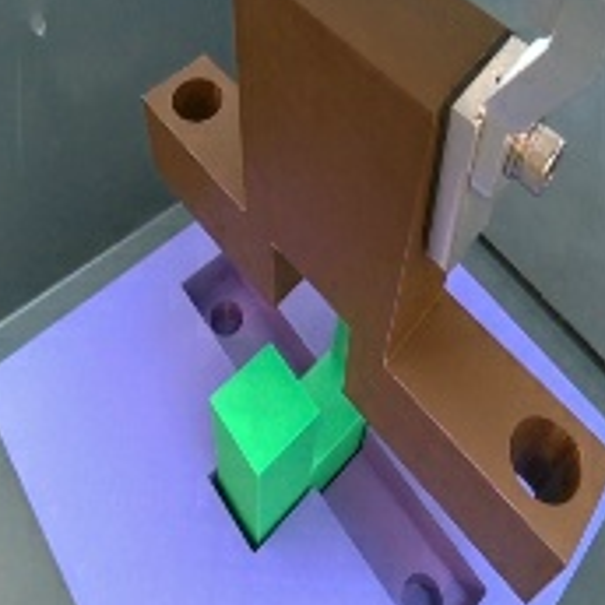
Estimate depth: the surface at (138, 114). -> 35.1 cm or so.
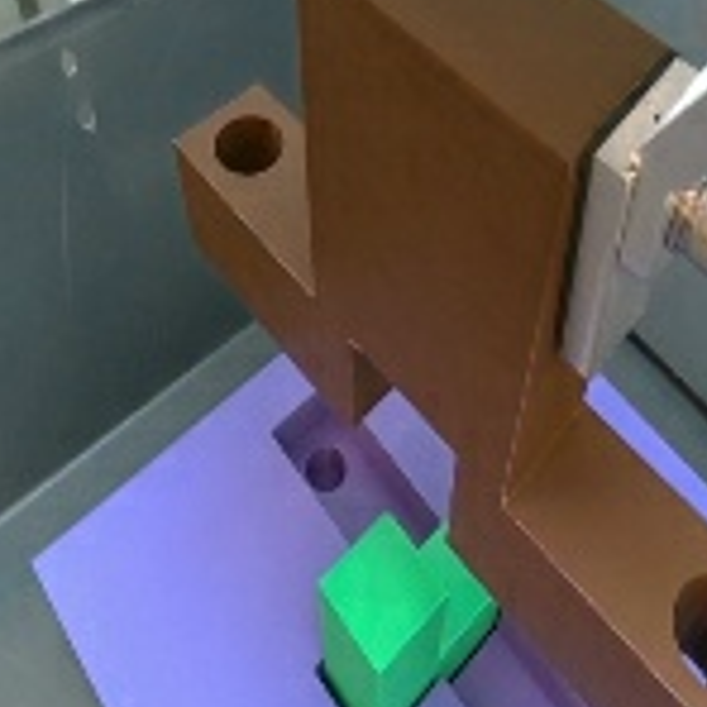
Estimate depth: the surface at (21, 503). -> 37.4 cm or so.
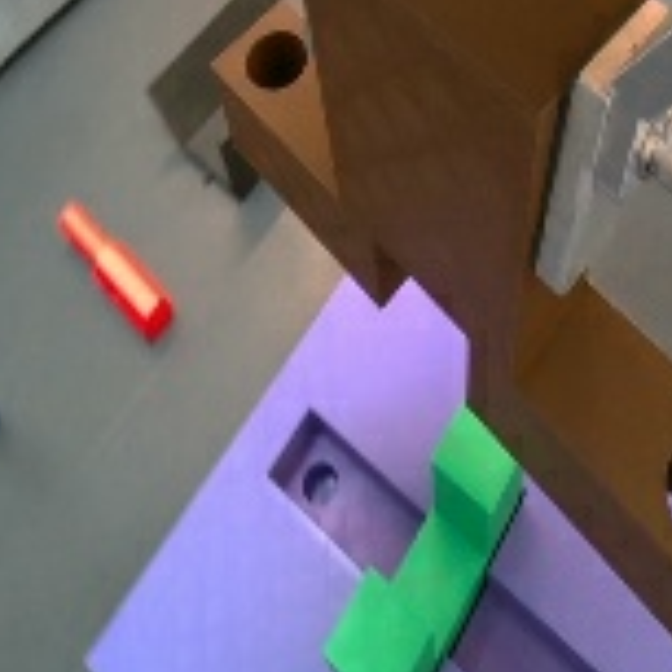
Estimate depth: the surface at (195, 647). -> 32.6 cm or so.
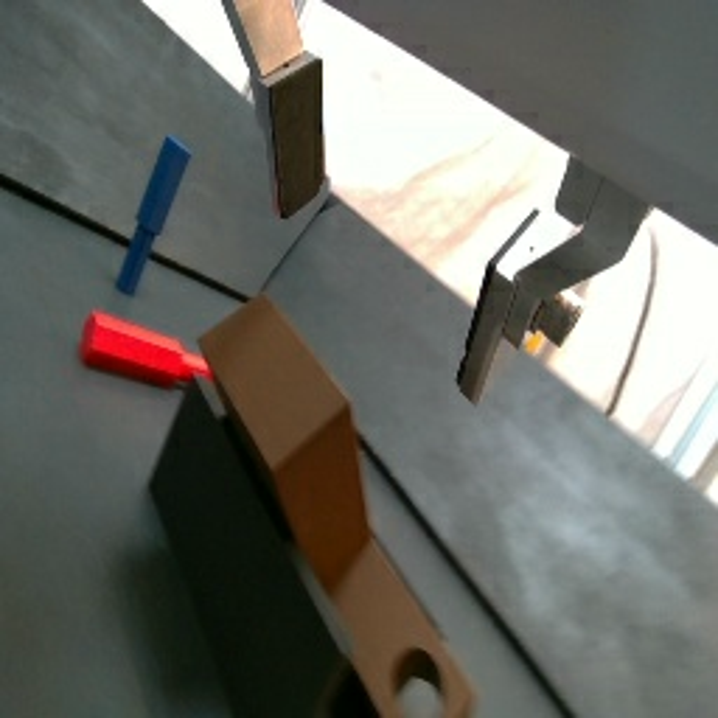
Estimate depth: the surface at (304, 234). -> 63.8 cm or so.
